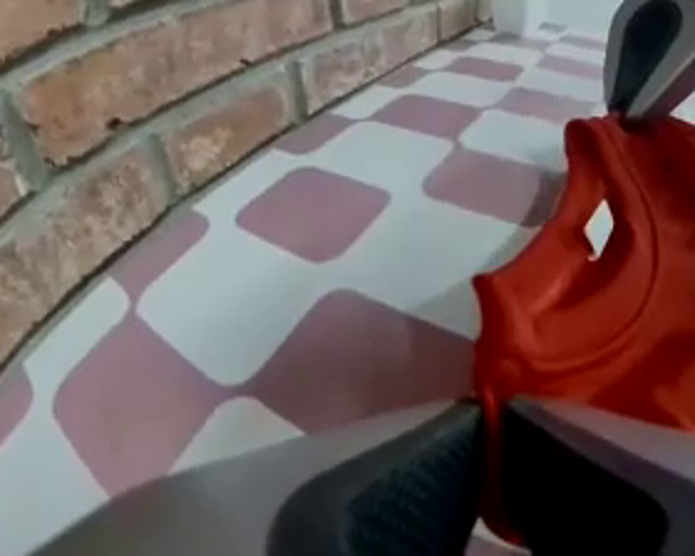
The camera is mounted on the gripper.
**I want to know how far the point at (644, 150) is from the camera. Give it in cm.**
Its depth is about 17.8 cm.

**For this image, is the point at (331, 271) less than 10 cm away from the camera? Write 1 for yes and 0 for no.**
0

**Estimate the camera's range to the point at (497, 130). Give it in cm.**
26.3 cm.

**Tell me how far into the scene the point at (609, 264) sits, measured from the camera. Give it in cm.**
I'd say 14.7 cm.

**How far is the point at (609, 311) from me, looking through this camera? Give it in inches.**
Depth: 5.3 in.

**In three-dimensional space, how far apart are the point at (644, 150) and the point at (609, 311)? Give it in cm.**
Roughly 13.0 cm.

